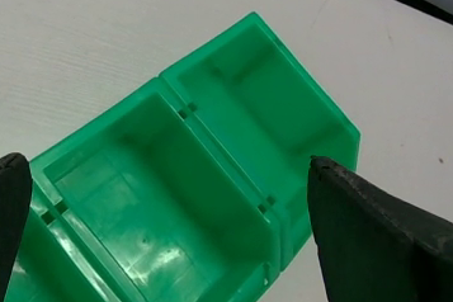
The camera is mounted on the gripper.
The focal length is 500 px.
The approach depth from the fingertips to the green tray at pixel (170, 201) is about 12.1 centimetres.
